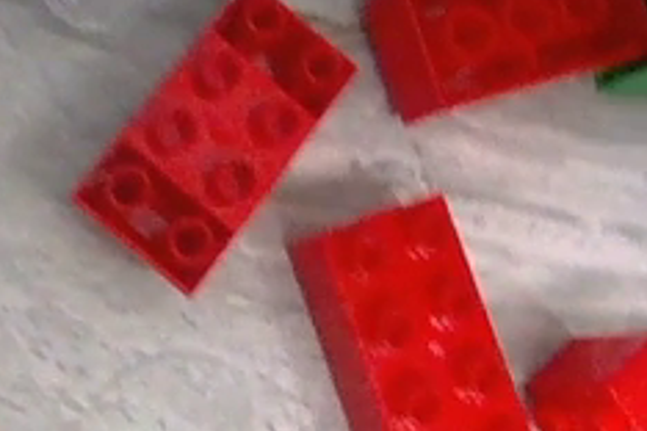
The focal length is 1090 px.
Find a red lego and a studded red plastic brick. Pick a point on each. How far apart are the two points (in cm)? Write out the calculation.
Red lego: at (432, 401), depth ≈ 22.2 cm
Studded red plastic brick: at (488, 26), depth ≈ 25.0 cm
Gap in the image plane ≈ 8.1 cm
Depth gap = 25.0 − 22.2 = 2.8 cm
Distance = √(gap in the image plane² + depth gap²) = √(8.1² + 2.8²) = 8.6 cm
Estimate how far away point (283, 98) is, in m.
0.231
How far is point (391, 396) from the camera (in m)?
0.222
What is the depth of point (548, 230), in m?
0.265
